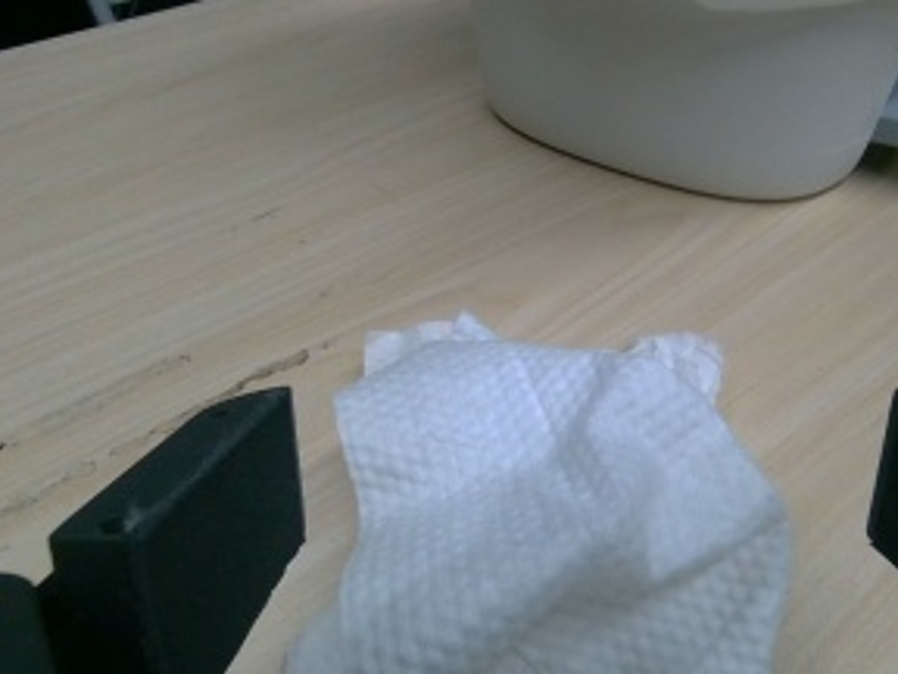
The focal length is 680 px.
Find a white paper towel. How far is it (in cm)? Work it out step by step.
Position in the image: (556, 641)
Endpoints: (360, 532), (787, 532)
Size in the image = 787 − 360 = 427 px
True size ≈ 8.7 cm
Depth = focal length × true size ÷ size in the image = 680 × 8.7 ÷ 427 = 13.9 cm
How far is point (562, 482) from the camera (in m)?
0.129
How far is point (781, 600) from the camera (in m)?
0.139
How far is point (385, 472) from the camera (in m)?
0.143
